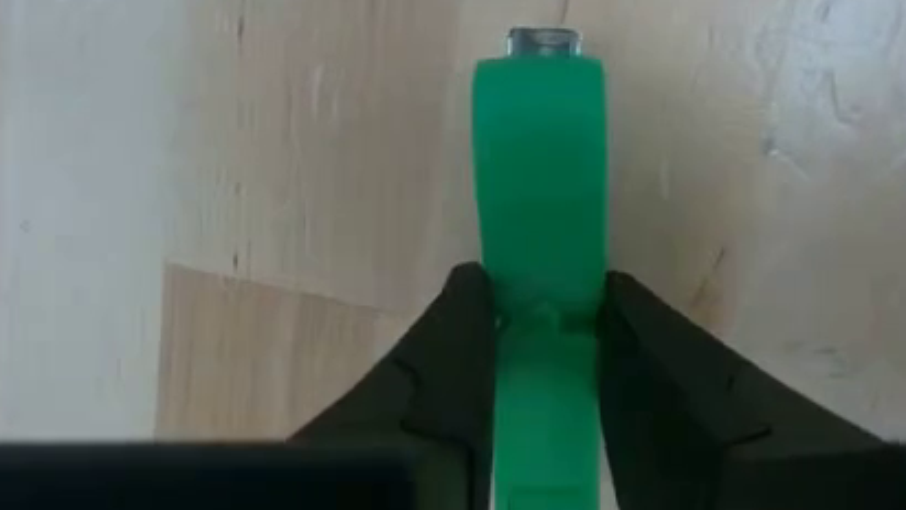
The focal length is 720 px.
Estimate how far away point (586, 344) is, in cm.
9.2
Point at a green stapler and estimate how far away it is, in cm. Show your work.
Pixel: (539, 196)
Endpoints: (493, 284), (603, 284)
Apparent size = 603 - 493 = 110 px
Actual size ≈ 1.4 cm
Distance = focal length * actual size / apparent size = 720 * 1.4 / 110 = 9.2 cm
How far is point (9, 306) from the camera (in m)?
0.116
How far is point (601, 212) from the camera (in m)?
0.087
